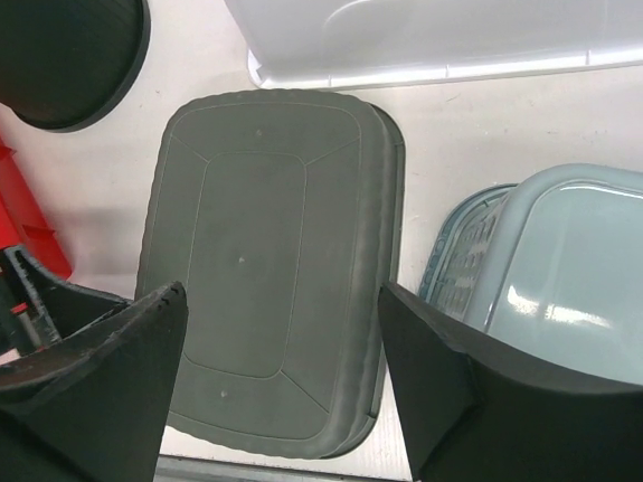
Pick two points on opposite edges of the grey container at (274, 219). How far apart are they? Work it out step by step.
Actual span ≈ 32.0 cm
Opposite edges: (246, 449), (288, 91)
Apparent span = √((288 - 246)² + (449 - 91)²) = 360 px
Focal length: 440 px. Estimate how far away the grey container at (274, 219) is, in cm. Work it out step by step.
Distance = focal length × actual span / apparent span = 440 × 32.0 / 360 = 39.1 cm
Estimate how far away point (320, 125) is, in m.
0.381
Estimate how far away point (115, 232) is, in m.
0.513
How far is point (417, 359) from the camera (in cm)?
10.9
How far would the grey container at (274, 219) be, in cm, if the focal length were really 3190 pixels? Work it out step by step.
Distance = focal length × actual span / apparent span = 3190 × 32.0 / 360 = 283.6 cm
